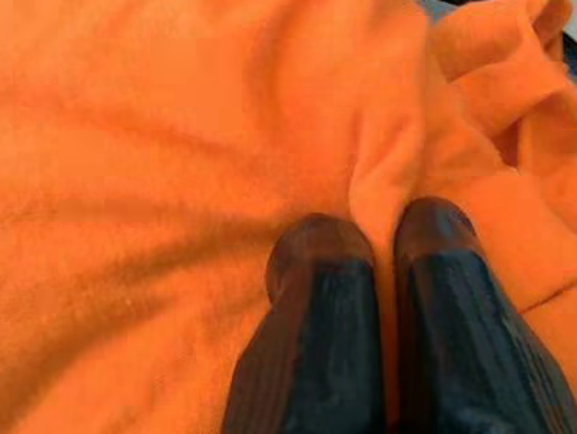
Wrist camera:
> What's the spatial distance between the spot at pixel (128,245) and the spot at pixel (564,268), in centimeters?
7.5 centimeters
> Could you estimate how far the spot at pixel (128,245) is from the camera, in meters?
0.092 meters
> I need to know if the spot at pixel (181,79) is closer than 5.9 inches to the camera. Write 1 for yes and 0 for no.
1
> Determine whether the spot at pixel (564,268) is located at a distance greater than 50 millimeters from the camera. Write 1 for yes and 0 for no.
1
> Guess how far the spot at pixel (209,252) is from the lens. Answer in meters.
0.096 meters
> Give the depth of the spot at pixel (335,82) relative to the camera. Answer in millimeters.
101 millimeters
